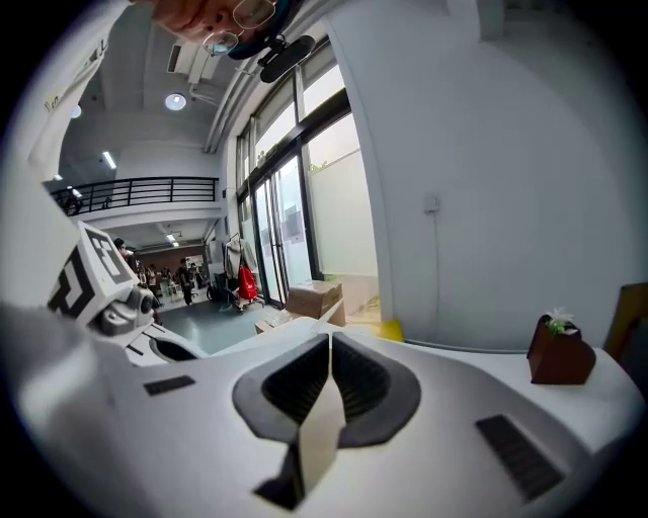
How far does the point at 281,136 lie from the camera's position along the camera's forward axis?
6.981ft

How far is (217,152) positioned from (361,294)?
6.43 metres

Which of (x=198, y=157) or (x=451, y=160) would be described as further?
(x=198, y=157)

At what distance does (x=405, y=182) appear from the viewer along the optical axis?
2.666 feet

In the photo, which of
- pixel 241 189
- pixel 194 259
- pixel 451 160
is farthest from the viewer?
pixel 194 259

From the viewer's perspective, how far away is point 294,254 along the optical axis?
2.20m

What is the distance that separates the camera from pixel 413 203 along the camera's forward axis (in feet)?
2.64

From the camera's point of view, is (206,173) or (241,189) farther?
(206,173)

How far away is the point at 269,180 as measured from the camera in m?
2.35

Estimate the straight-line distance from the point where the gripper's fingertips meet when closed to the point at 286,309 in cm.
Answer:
151.0

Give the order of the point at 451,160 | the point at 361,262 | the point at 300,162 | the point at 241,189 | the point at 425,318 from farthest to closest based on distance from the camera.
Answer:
the point at 241,189 → the point at 300,162 → the point at 361,262 → the point at 425,318 → the point at 451,160

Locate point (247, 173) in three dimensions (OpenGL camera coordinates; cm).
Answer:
(-193.6, 199.0, -314.7)

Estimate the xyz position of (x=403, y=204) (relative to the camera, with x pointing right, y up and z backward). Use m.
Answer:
(0.452, 0.313, -0.844)

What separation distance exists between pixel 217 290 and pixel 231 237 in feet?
5.08

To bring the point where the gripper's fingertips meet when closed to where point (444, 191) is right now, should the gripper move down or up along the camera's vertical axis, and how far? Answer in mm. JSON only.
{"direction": "up", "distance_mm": 406}

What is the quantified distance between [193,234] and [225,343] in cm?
517.3

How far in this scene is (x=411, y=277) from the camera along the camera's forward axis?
86.6 cm

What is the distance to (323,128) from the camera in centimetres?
153.6

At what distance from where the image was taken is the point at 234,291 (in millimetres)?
2652

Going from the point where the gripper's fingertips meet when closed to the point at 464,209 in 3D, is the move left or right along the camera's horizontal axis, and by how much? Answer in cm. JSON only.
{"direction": "right", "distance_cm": 71.6}

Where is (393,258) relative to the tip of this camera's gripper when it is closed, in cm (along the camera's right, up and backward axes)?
(41.8, 4.1, -82.1)

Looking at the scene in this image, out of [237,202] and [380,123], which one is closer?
[380,123]

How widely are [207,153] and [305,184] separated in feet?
16.85

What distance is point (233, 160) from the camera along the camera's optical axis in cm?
347.4

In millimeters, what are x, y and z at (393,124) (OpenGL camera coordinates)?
(424, 863, -773)

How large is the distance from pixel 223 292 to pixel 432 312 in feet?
13.42

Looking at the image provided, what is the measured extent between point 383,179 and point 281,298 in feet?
7.79
